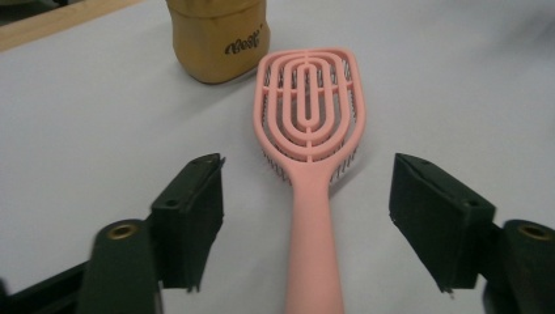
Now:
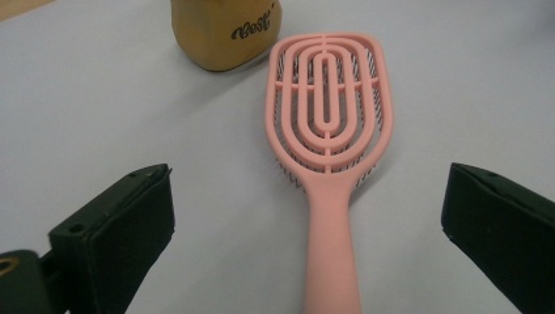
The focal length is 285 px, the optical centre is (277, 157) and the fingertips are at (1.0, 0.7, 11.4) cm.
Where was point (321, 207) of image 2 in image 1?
[304, 191]
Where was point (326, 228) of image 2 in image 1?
[308, 208]
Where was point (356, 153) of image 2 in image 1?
[334, 145]
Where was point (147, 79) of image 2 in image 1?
[149, 91]
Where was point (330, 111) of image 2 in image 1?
[311, 111]
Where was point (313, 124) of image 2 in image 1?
[296, 121]
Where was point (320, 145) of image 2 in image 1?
[302, 139]
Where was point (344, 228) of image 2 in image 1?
[324, 208]
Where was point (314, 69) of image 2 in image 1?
[297, 77]
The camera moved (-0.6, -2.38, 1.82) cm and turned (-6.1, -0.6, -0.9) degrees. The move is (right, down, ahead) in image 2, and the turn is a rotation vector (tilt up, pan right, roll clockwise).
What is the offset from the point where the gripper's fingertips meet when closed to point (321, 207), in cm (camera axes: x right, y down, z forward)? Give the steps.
Match in image 1: (304, 191)
Lens distortion: small
With the camera's turn undone = (304, 191) rotated by (6.1, 0.6, 0.9) degrees = (307, 161)
Shift in y = 161 − 207 = -46 px
Pixels from centre = 161 − 157 = 4 px
Depth = (focal length × move down − pixels from centre × move ahead) ÷ shift = (285 × (-2.38) − 4 × 1.82) ÷ (-46) = (-678.3 − 7.28) ÷ (-46) = -685.58 ÷ (-46) = 14.9 cm
Right of the camera = (x − centre x) × depth ÷ focal length = (321 − 277) × 14.9 ÷ 285 = 2.3 cm
Down from the camera = (y − centre y) × depth ÷ focal length = (207 − 157) × 14.9 ÷ 285 = 2.6 cm
Offset = (right, down, depth) − fingertips = (2.3, 2.6, 14.9) − (1.0, 0.7, 11.4) = (1.3, 1.9, 3.5) cm
Between the fingers? no
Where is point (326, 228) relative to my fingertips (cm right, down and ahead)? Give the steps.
Match in image 1: (308, 208)
Lens distortion: small
With the camera's turn undone = (308, 208) rotated by (6.1, 0.6, 0.9) degrees = (310, 178)
Shift in y = 178 − 228 = -50 px
Pixels from centre = 178 − 157 = 21 px
Depth = (focal length × move down − pixels from centre × move ahead) ÷ shift = (285 × (-2.38) − 21 × 1.82) ÷ (-50) = (-678.3 − 38.22) ÷ (-50) = -716.52 ÷ (-50) = 14.3 cm
Right of the camera = (x − centre x) × depth ÷ focal length = (326 − 277) × 14.3 ÷ 285 = 2.5 cm
Down from the camera = (y − centre y) × depth ÷ focal length = (228 − 157) × 14.3 ÷ 285 = 3.6 cm
Offset = (right, down, depth) − fingertips = (2.5, 3.6, 14.3) − (1.0, 0.7, 11.4) = (1.5, 2.9, 2.9) cm
Between the fingers? no
